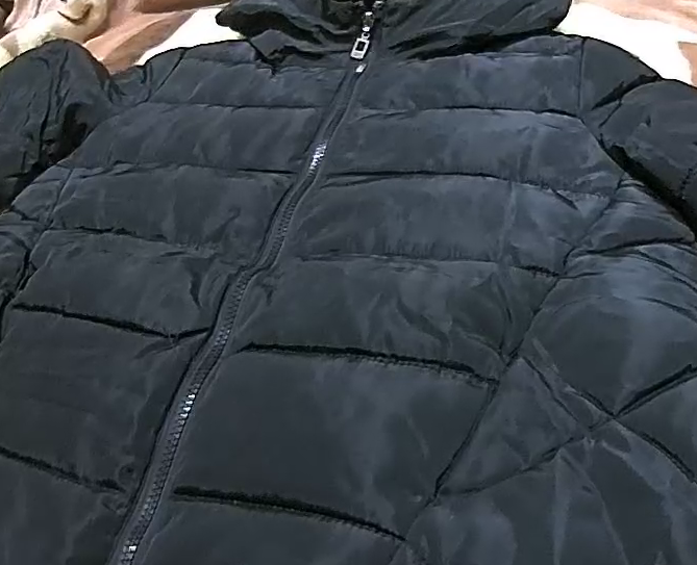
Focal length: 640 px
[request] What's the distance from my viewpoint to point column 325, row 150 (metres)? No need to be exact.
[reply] 0.44 m or so.
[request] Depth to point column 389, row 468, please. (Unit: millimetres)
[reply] Roughly 240 mm from the viewpoint.
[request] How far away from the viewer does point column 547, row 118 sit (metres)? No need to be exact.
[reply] Somewhere near 0.42 m.
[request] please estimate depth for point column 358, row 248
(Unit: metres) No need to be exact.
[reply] 0.35 m from the camera.
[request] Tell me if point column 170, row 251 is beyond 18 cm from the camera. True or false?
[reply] True
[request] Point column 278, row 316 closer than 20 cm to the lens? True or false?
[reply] False
